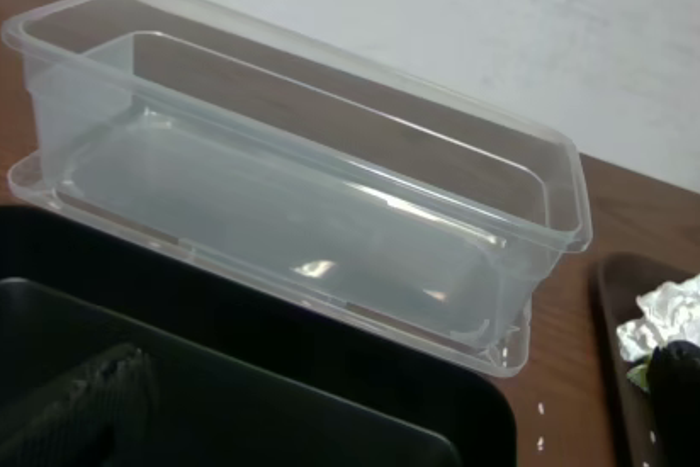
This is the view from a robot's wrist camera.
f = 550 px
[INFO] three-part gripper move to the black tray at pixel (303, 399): Left 2 inches, down 6 inches and forward 5 inches
